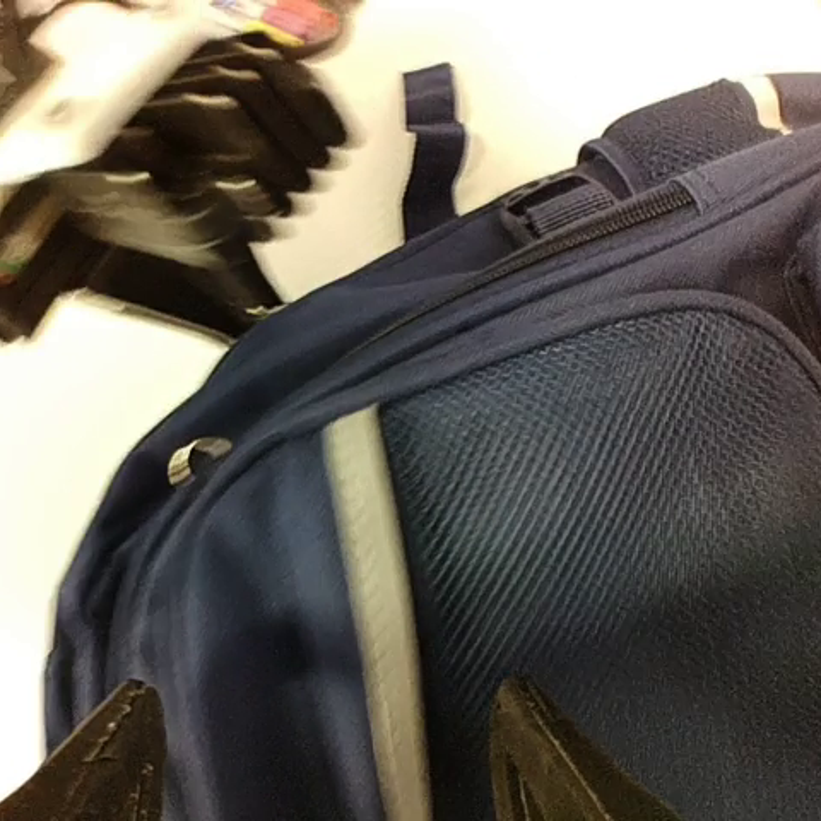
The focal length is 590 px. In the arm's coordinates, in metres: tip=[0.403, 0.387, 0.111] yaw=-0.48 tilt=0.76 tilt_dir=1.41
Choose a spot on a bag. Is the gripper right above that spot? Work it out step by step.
Bag: pixel (637, 478)
Spot straight below the gripper: (432, 628)
Error right in the image ≈ 0.058 m
Error up in the image ≈ 0.042 m
Image right, in the arm's axes = (cos(yaw), sin(yaw)) = (cos(-0.48), sin(-0.48)) = (0.887, -0.462)
Image up, in the arm's axes = (-sin(yaw), cos(yaw)) = (0.462, 0.887)
Move = error right · image right + error up · image up = 0.058 · (0.887, -0.462) + 0.042 · (0.462, 0.887) = (0.071, 0.010) m
New position = tip + move = (0.403, 0.387) + (0.071, 0.010) = (0.474, 0.397) m
Distance to move = √(0.071² + 0.010²) = 0.072 m
Lined up (within 0.02 m)? 0.072 ≥ 0.02, so no
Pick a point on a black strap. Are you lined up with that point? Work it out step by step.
Black strap: pixel (431, 93)
Spot straight below the gripper: (432, 628)
Error right in the image ≈ 0.015 m
Error up in the image ≈ 0.236 m
Image right, in the arm's axes = (cos(yaw), sin(yaw)) = (cos(-0.48), sin(-0.48)) = (0.887, -0.462)
Image up, in the arm's axes = (-sin(yaw), cos(yaw)) = (0.462, 0.887)
Move = error right · image right + error up · image up = 0.015 · (0.887, -0.462) + 0.236 · (0.462, 0.887) = (0.122, 0.202) m
New position = tip + move = (0.403, 0.387) + (0.122, 0.202) = (0.525, 0.589) m
Distance to move = √(0.122² + 0.202²) = 0.236 m
Lined up (within 0.02 m)? 0.236 ≥ 0.02, so no
